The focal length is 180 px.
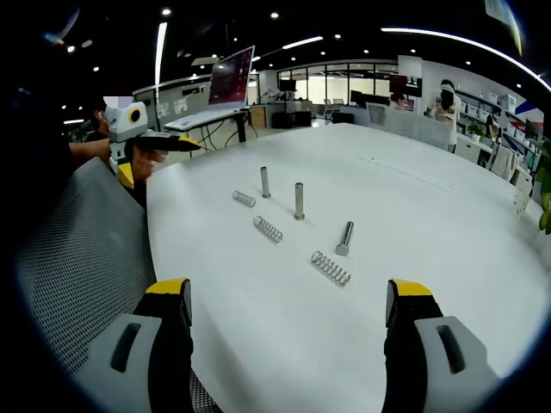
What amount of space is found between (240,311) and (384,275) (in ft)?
0.568

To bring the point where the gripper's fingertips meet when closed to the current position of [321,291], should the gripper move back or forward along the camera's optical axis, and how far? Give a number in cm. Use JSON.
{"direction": "forward", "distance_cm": 5.8}

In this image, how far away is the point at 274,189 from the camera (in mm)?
382

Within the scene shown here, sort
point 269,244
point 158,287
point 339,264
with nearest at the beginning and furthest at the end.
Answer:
point 158,287 → point 339,264 → point 269,244

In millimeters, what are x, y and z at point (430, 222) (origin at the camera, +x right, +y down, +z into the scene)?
(274, 34, 260)

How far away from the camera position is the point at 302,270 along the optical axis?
210 mm

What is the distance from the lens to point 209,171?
1.634 feet

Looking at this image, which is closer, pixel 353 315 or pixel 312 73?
pixel 353 315

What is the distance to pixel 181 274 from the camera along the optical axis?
0.206 metres

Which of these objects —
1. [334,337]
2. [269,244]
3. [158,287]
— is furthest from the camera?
[269,244]

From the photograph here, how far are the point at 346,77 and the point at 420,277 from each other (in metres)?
5.829

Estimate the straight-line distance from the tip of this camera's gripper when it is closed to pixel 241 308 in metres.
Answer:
0.082

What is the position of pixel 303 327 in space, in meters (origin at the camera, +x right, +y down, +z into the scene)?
(0.020, 0.121, 0.149)

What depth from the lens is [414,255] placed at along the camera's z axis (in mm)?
206

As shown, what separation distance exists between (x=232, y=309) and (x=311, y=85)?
6455 millimetres

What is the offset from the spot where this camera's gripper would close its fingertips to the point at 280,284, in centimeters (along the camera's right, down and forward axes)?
(-0.7, 3.0, 7.0)

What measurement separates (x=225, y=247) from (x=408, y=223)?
304mm

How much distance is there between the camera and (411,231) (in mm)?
248

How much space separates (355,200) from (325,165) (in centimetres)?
18.6

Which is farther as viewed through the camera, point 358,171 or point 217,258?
point 358,171

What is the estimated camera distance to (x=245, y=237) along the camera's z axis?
0.263 m

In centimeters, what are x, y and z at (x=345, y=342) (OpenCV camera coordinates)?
(6.0, 13.1, 13.0)

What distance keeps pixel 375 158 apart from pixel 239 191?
1.467ft

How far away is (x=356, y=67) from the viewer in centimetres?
384.1

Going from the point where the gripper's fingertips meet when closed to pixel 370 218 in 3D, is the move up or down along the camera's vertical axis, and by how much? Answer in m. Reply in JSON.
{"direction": "up", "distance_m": 0.038}

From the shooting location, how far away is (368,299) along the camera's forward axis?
0.545ft

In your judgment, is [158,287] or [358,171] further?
[358,171]
